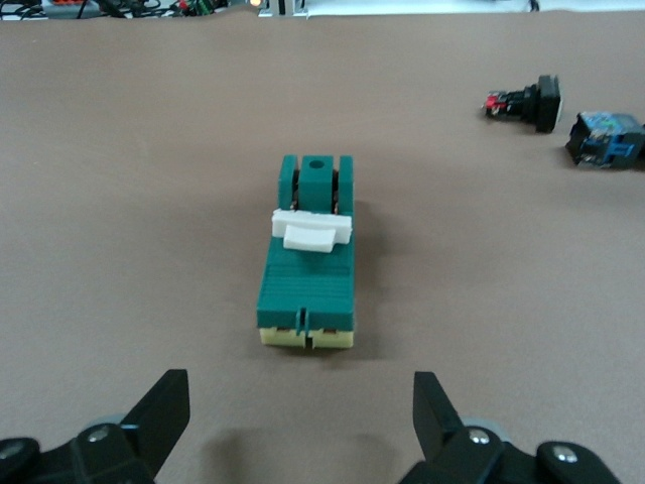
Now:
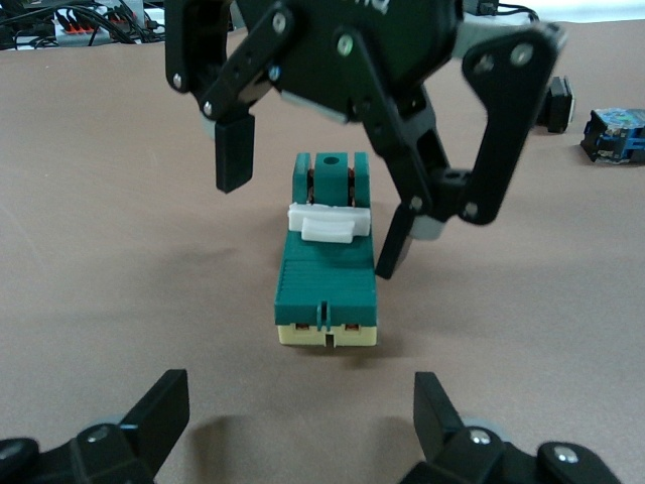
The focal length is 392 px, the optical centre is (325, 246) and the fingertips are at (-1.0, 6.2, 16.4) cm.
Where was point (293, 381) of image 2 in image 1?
[273, 381]
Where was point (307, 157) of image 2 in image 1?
[294, 160]
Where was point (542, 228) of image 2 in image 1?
[520, 232]
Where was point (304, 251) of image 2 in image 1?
[287, 256]
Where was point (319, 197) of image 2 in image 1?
[304, 202]
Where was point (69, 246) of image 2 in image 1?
[59, 239]
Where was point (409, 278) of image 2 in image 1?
[387, 282]
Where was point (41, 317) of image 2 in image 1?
[33, 312]
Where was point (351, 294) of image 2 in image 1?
[329, 301]
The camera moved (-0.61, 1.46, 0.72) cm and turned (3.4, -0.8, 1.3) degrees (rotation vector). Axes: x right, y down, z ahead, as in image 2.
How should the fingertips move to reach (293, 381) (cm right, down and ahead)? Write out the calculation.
Match in image 1: (273, 381)
Lens distortion: small
Without the rotation = (273, 381) rotated by (-3.4, 0.8, -1.3) degrees = (281, 408)
Shift in y = 408 - 381 = 27 px
Pixels from centre = 408 - 246 = 162 px
Depth = (focal length * move down - pixels from centre * move ahead) / shift = (392 * 1.46 - 162 * 0.72) / 27 = (572.32 - 116.64) / 27 = 455.68 / 27 = 16.9 cm
Right of the camera = (x - centre x) * depth / focal length = (293 - 325) * 16.9 / 392 = -1.4 cm
Down from the camera = (y - centre y) * depth / focal length = (381 - 246) * 16.9 / 392 = 5.8 cm
Offset = (right, down, depth) - fingertips = (-1.4, 5.8, 16.9) - (-1.0, 6.2, 16.4) = (-0.4, -0.4, 0.5) cm
Between the fingers? maybe
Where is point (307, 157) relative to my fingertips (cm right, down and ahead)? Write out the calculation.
Match in image 1: (294, 160)
Lens distortion: small
Without the rotation = (294, 160) rotated by (-3.4, 0.8, -1.3) degrees = (298, 185)
Shift in y = 185 - 157 = 28 px
Pixels from centre = 185 - 246 = -61 px
Depth = (focal length * move down - pixels from centre * move ahead) / shift = (392 * 1.46 - (-61) * 0.72) / 28 = (572.32 - (-43.92)) / 28 = 616.24 / 28 = 22.0 cm
Right of the camera = (x - centre x) * depth / focal length = (307 - 325) * 22.0 / 392 = -1.0 cm
Down from the camera = (y - centre y) * depth / focal length = (157 - 246) * 22.0 / 392 = -5.0 cm
Offset = (right, down, depth) - fingertips = (-1.0, -5.0, 22.0) - (-1.0, 6.2, 16.4) = (0.0, -11.2, 5.6) cm
Between the fingers? no
